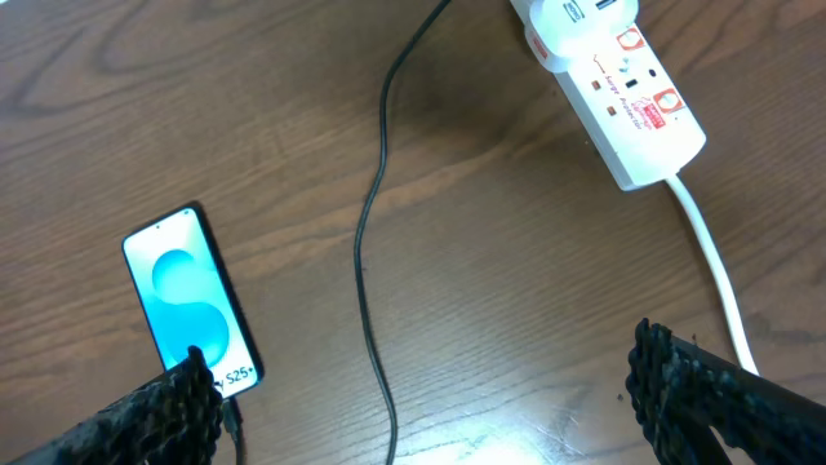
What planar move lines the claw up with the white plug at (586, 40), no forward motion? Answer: right by 11.8 cm and up by 7.1 cm
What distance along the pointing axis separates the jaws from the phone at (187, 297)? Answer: 21.4 cm
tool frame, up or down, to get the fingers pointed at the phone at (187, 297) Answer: down
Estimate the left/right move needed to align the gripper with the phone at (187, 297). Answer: left by 18.3 cm
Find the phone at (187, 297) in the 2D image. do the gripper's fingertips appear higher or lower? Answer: lower
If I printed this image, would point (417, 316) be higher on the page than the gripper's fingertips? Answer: yes
